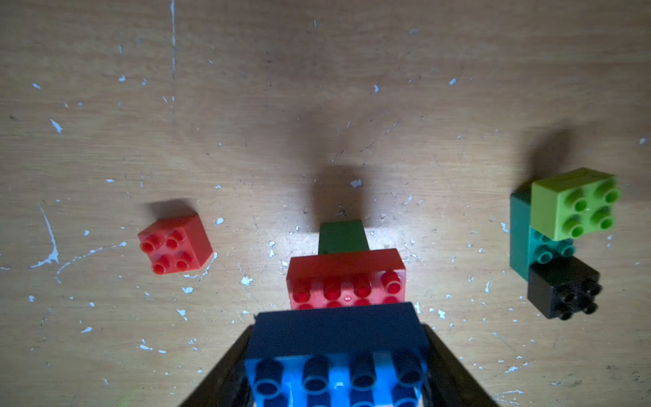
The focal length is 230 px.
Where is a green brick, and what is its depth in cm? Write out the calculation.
Location: (341, 236)
Opposite edges: (319, 238), (365, 235)
Apparent span = sqrt((365 - 319)^2 + (238 - 235)^2) = 46 px
True span ≈ 3.1 cm
Depth = focal length * true span / apparent span = 230 * 3.1 / 46 = 15.5 cm
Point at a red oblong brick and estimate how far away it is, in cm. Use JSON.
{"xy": [347, 278], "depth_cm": 11.5}
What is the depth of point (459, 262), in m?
0.189
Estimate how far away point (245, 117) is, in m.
0.141
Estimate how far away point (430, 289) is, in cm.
19.9
